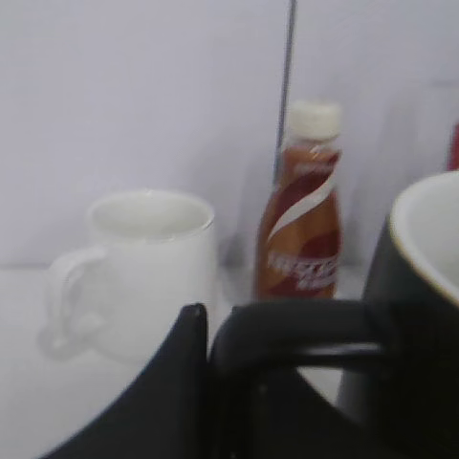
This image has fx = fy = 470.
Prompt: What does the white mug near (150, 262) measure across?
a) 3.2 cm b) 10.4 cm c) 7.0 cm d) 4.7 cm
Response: b

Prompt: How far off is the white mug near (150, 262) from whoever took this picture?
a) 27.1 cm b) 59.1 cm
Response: a

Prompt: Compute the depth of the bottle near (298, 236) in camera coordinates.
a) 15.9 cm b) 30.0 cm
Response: b

